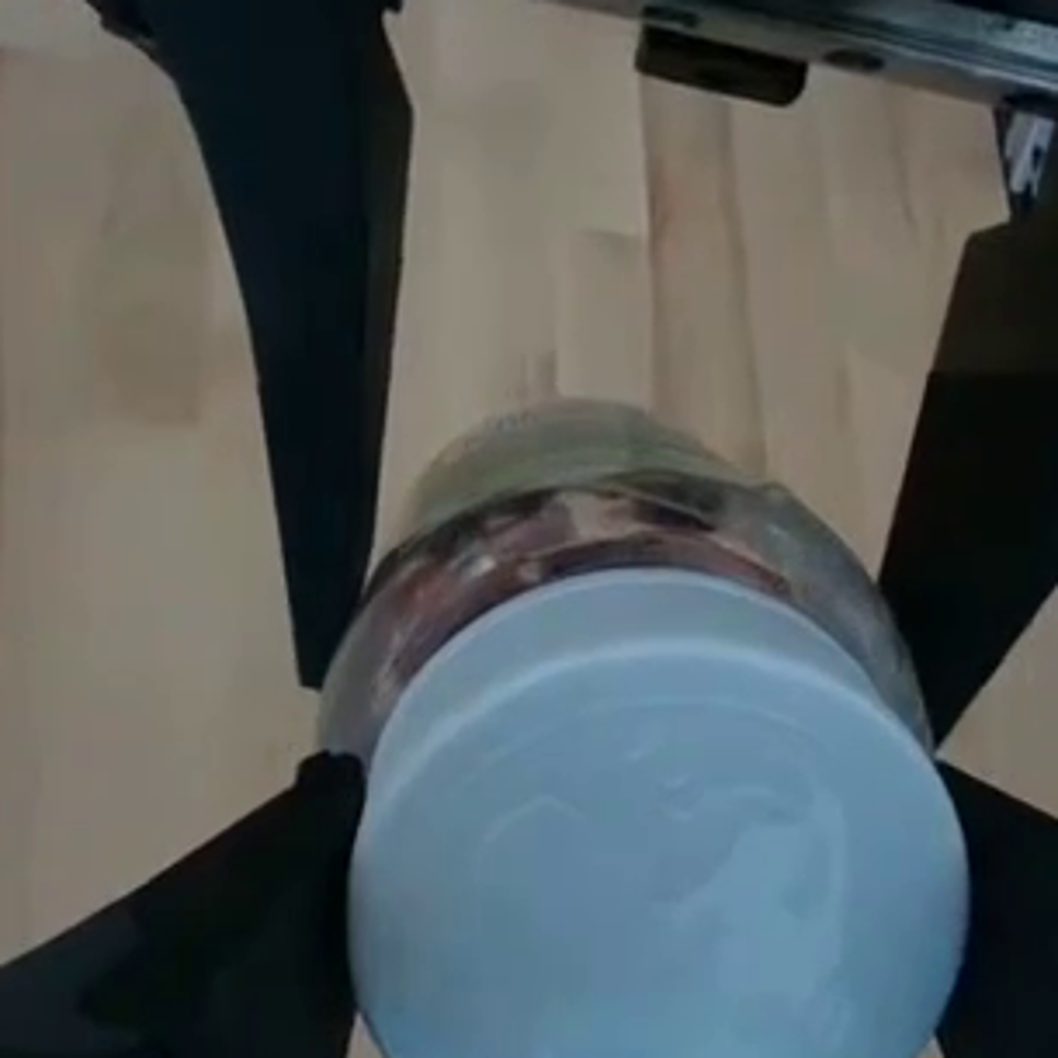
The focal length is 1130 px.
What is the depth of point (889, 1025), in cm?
9.1
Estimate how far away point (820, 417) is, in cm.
49.5
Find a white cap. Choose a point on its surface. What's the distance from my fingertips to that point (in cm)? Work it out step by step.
Where the fingertips would meet: pixel (648, 823), depth: about 11.0 cm
White cap: pixel (664, 872), depth: about 8.5 cm
Ahead = object depth - fingertip depth = 8.5 - 11.0 = -2.5 cm
Right of the fingertips: about -0.1 cm
Down from the fingertips: about 0.0 cm
Distance = sqrt(ahead^2 + right^2 + down^2) = sqrt((-2.5)^2 + (-0.1)^2 + 0.0^2) = 2.5 cm
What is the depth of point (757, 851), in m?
0.085
